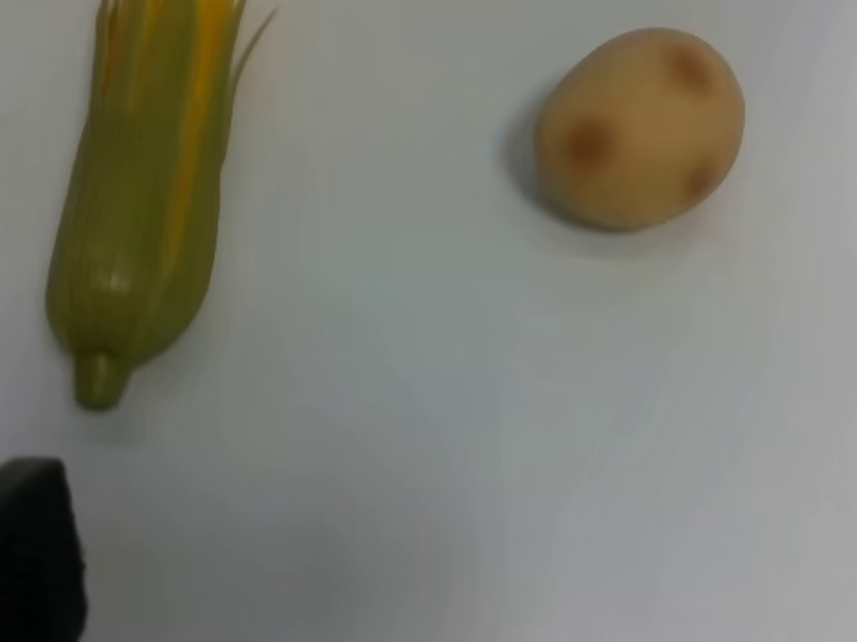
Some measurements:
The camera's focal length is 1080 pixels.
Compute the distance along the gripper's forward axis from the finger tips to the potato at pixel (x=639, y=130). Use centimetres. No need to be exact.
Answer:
25 centimetres
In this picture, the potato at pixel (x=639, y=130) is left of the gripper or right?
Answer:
right
